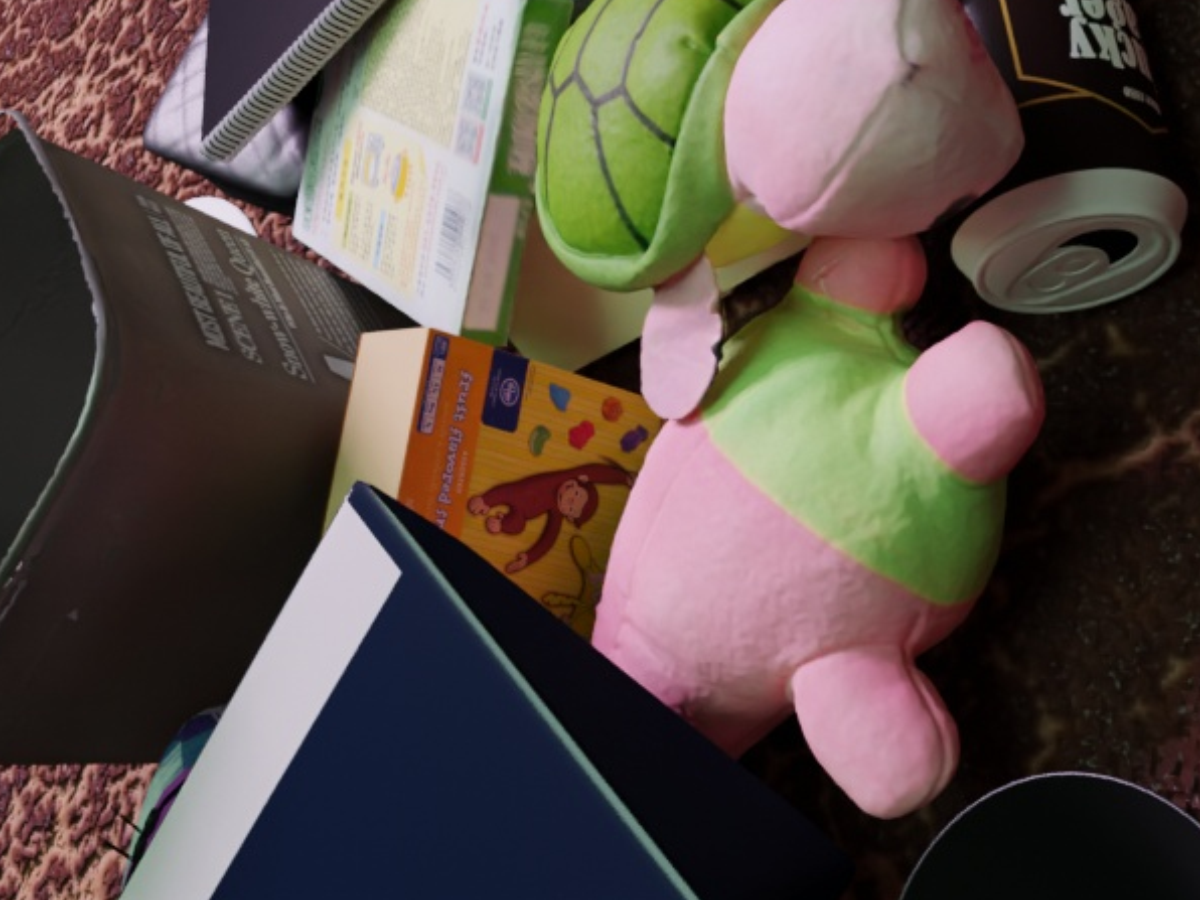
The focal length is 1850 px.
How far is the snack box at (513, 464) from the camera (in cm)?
65.3
